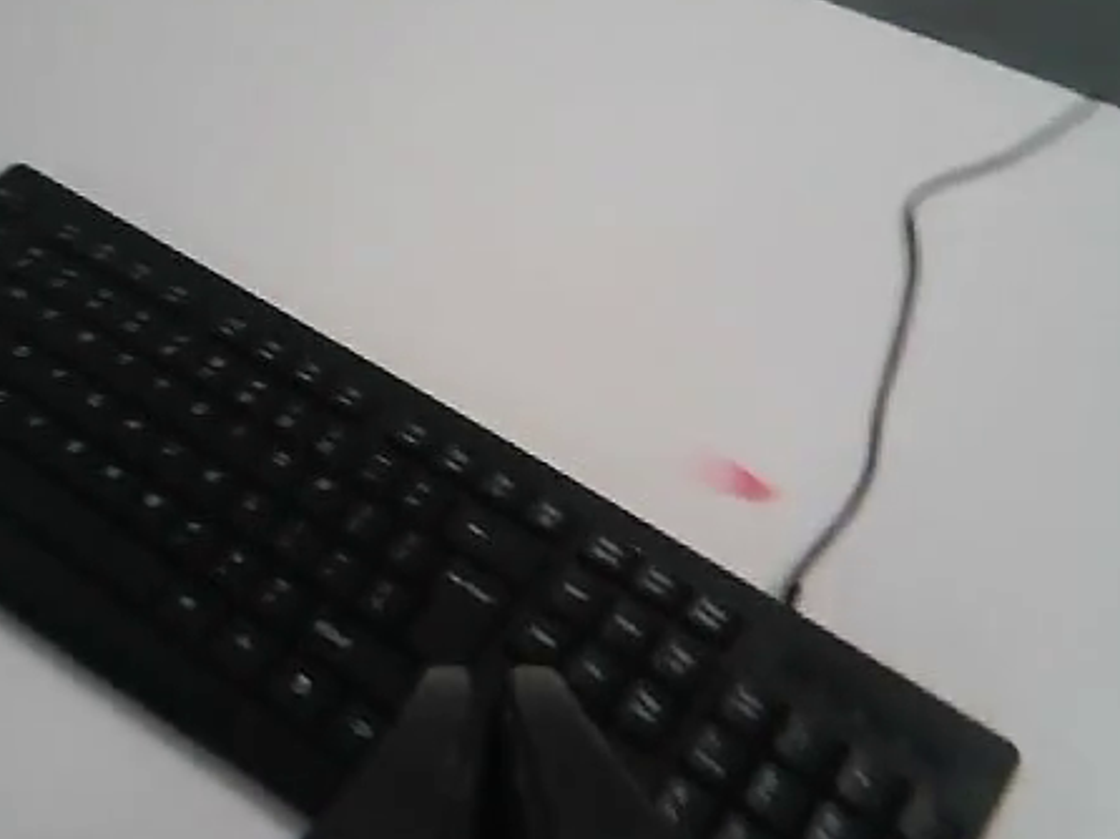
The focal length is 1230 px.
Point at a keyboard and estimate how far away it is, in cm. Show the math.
Position in the image: (232, 513)
Edges: (265, 785), (475, 425)
Size in pixels = sqrt((475 - 265)^2 + (785 - 425)^2) = 417 px
Physical size ≈ 14.2 cm
Depth = focal length * physical size / size in pixels = 1230 * 14.2 / 417 = 41.9 cm
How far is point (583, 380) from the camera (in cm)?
47.5
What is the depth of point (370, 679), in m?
0.376
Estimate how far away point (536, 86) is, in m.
0.583
